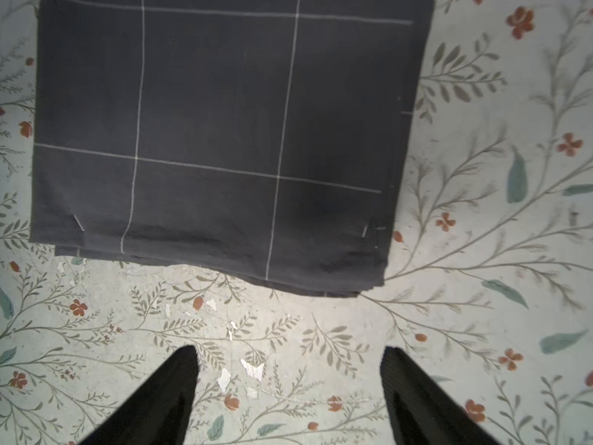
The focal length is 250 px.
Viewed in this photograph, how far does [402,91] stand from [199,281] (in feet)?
0.592

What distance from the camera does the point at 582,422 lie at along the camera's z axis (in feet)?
0.598

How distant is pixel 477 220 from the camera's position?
171mm

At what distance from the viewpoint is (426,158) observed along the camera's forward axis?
0.555 ft

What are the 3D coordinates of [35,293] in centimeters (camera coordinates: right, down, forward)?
(-21.4, 5.4, 20.0)

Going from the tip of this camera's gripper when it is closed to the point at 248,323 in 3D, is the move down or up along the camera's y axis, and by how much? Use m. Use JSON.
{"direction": "down", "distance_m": 0.021}

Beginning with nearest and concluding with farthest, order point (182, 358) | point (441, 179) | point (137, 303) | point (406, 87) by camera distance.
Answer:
1. point (182, 358)
2. point (406, 87)
3. point (441, 179)
4. point (137, 303)

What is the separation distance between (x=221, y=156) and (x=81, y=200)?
0.321 feet

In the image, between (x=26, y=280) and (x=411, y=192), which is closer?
(x=411, y=192)

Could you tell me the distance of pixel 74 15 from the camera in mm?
150

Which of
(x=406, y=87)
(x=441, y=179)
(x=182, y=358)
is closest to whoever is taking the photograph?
(x=182, y=358)

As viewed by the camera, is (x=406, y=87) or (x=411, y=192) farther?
(x=411, y=192)

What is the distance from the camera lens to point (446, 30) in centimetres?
16.0

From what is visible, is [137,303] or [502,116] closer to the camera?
[502,116]

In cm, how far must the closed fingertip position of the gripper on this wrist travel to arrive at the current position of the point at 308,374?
10.7

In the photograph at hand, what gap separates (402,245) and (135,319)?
209 millimetres

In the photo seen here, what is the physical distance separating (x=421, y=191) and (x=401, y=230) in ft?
0.091

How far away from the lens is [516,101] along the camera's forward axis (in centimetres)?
16.2

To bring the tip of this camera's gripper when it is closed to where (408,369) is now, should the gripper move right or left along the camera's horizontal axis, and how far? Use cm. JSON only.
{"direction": "right", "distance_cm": 3.6}

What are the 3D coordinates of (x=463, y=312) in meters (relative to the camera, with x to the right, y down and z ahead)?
(0.117, 0.059, 0.178)

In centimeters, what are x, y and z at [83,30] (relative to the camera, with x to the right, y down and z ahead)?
(-13.3, -11.2, 15.0)

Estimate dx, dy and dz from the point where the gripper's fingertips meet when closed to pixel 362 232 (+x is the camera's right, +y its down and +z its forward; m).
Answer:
(0.042, -0.043, 0.061)

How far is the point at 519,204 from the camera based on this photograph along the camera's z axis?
0.554ft

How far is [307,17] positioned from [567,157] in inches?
7.25

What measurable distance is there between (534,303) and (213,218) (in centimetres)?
22.4

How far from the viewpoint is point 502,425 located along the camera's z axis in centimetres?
18.6

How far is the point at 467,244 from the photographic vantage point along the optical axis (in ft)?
0.568
